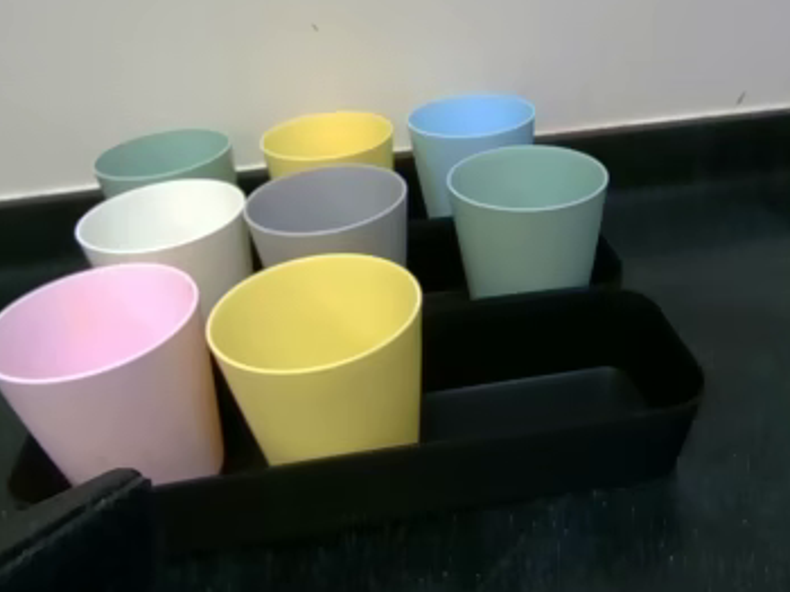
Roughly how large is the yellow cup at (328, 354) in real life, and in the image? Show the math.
Physical span ≈ 6.4 cm
Opposite edges: (222, 372), (418, 340)
Apparent span = sqrt((418 - 222)^2 + (372 - 340)^2) = 199 px
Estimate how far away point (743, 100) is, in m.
0.519
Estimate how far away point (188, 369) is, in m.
0.261
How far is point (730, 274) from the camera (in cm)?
42.9
